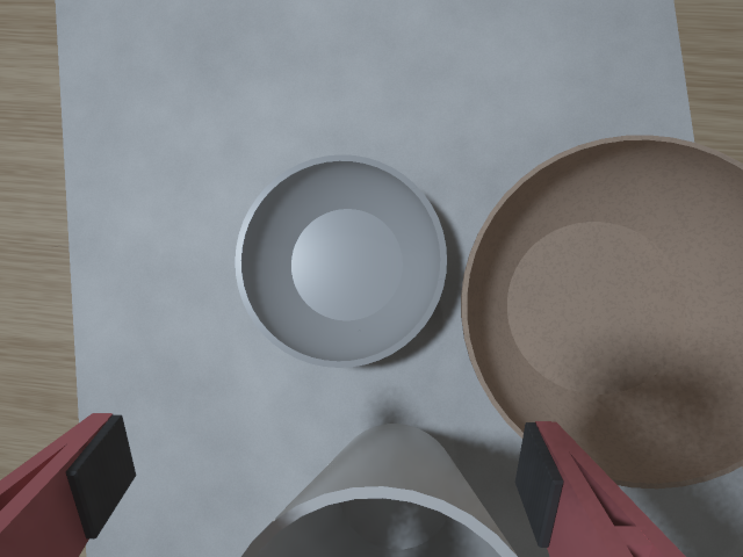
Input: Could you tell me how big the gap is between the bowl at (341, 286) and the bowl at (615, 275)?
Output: 0.4 inches
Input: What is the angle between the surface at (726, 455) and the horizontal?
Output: 83°
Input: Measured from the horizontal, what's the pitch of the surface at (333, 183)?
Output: 50°
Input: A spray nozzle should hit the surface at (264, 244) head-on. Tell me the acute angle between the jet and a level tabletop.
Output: 38°
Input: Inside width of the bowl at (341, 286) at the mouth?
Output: 3.7 inches
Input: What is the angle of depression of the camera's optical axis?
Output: 84°
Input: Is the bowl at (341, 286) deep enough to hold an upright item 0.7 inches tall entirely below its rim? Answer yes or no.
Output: yes
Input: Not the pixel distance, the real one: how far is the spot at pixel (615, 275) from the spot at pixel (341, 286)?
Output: 5.4 inches
